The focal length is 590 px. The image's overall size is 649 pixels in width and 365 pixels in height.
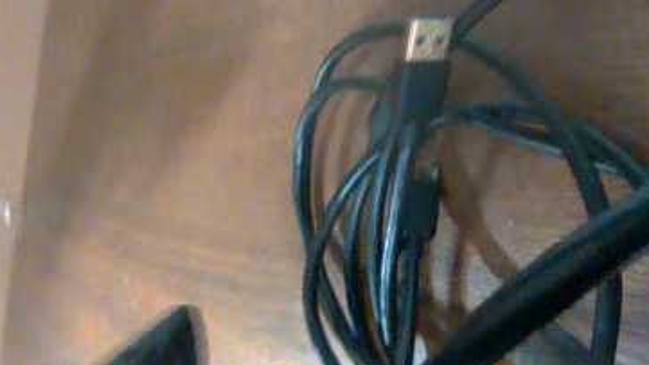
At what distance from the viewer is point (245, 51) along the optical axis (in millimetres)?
334

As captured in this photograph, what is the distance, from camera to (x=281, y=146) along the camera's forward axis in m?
0.29

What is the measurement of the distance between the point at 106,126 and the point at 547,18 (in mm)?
445

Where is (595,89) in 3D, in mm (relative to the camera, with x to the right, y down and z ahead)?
(78, -27, 161)

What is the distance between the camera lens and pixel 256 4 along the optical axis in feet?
1.08

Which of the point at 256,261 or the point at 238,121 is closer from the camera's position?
the point at 256,261

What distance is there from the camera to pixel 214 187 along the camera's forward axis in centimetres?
35.2

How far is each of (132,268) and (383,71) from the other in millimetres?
292

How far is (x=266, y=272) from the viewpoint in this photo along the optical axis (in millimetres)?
297

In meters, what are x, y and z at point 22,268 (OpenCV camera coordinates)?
(-0.371, 0.105, 0.757)

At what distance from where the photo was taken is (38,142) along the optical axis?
759 mm

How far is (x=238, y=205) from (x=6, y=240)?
0.60 m

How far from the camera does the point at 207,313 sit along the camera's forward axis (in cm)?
34.5

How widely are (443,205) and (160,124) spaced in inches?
11.02

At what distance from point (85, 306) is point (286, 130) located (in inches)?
13.08

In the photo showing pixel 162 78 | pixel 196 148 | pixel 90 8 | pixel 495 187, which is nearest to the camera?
pixel 495 187

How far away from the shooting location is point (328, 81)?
263 millimetres

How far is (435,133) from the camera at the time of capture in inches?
8.29

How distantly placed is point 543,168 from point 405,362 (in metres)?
0.08

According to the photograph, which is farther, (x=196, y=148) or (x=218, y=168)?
(x=196, y=148)

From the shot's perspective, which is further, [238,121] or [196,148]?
[196,148]

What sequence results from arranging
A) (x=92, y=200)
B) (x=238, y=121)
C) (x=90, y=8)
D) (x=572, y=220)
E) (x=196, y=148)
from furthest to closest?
(x=90, y=8) → (x=92, y=200) → (x=196, y=148) → (x=238, y=121) → (x=572, y=220)

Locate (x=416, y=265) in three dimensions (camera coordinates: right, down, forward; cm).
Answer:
(3.2, 2.9, 20.4)
